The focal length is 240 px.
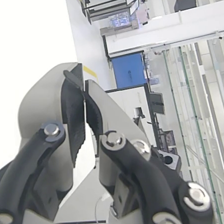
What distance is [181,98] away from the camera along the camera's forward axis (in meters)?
5.963

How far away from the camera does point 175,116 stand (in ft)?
19.722

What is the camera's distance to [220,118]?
5928 millimetres

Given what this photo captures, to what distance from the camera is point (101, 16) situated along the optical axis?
13.483ft

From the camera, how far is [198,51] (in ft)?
19.310

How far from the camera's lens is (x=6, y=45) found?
325 mm

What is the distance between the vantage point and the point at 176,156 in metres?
0.460

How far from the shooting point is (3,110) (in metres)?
0.297

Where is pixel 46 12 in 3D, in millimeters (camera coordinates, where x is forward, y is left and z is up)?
(513, 161, 247)

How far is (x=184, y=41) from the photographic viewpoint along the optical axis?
4.574m
